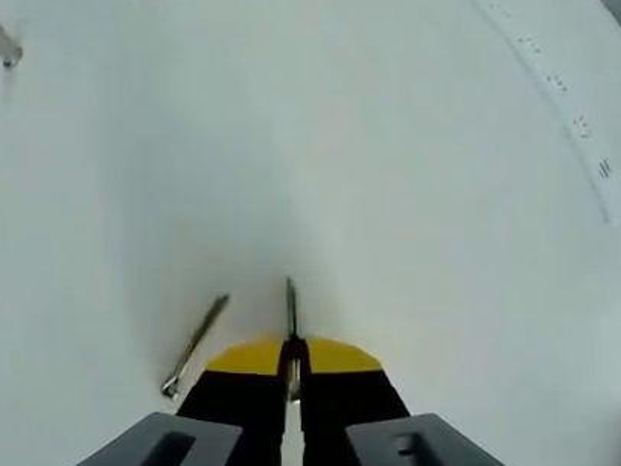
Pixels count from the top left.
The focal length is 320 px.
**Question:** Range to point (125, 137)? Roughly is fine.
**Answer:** 13 centimetres

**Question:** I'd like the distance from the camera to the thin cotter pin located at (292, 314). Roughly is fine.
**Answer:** 13 centimetres

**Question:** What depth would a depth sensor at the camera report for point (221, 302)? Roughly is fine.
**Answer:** 12 centimetres

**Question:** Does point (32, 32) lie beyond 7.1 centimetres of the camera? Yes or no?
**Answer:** yes

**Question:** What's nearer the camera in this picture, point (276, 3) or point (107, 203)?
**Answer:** point (107, 203)

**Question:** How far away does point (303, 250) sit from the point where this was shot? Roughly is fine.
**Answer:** 13 centimetres

